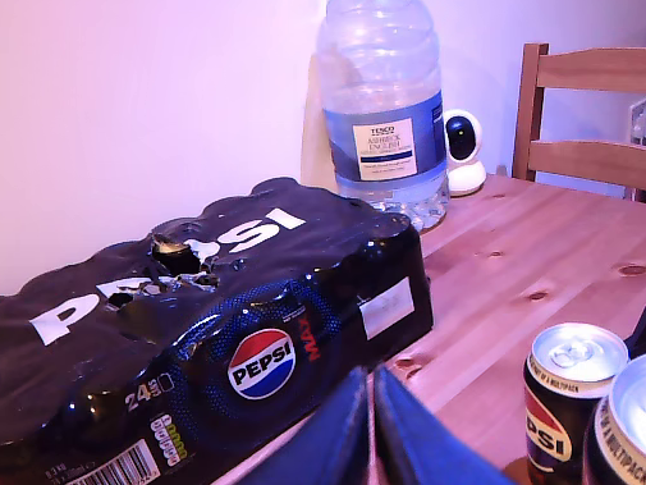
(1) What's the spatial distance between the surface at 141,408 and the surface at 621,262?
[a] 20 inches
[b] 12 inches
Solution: a
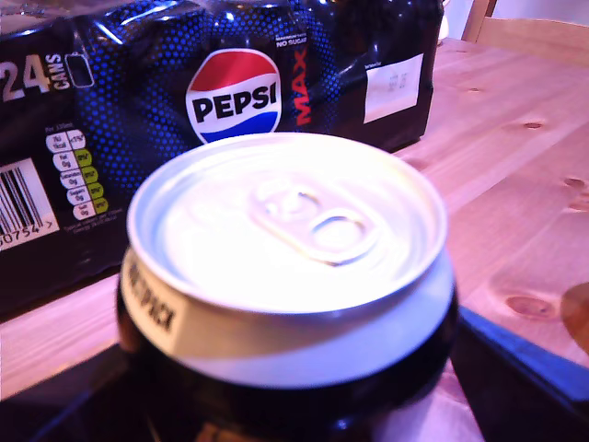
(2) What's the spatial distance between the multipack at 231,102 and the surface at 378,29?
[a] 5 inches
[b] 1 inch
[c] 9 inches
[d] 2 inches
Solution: a
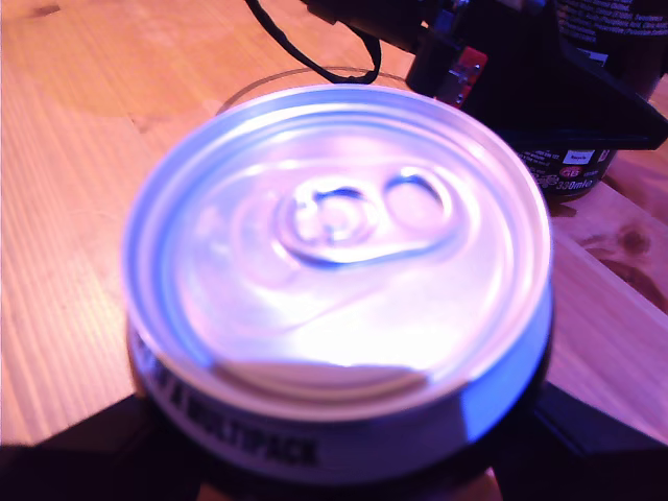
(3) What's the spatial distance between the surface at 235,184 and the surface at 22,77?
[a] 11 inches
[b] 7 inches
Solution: a
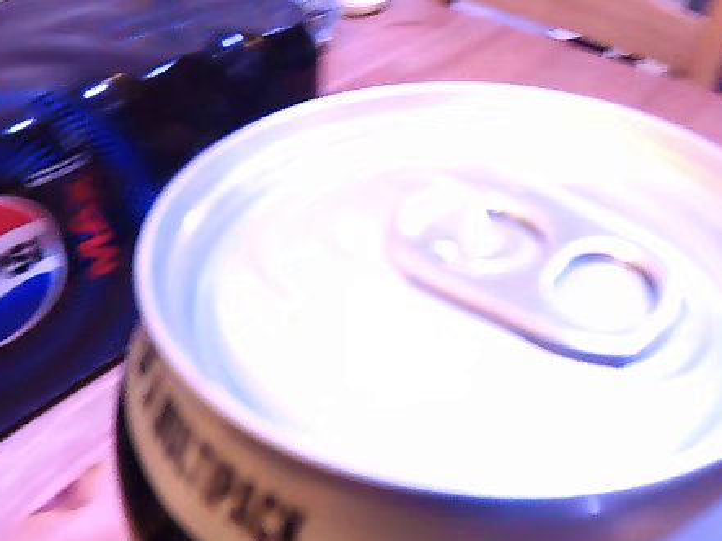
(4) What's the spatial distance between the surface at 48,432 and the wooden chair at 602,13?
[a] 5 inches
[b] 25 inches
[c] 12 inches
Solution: b
